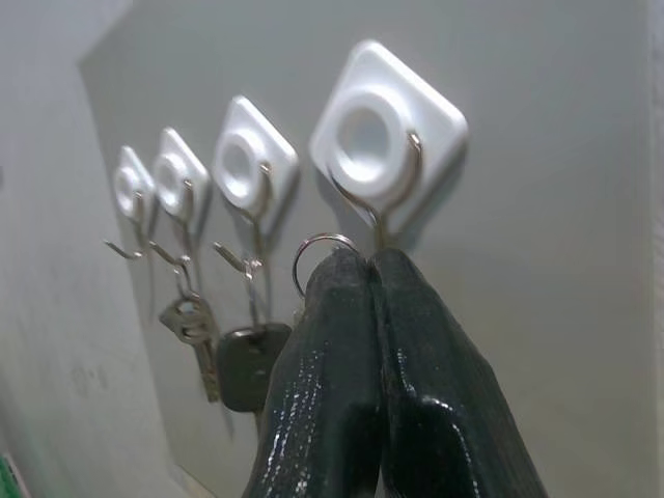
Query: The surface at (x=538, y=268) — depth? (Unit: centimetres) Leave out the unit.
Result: 9.8
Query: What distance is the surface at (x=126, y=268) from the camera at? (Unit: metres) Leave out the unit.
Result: 0.293
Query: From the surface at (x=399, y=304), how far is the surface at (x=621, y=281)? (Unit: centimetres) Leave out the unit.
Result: 5.1
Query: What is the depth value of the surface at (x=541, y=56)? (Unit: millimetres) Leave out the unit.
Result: 88
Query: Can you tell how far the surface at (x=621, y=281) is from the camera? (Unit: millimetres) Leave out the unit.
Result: 87
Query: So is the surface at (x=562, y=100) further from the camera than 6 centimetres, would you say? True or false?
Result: True.
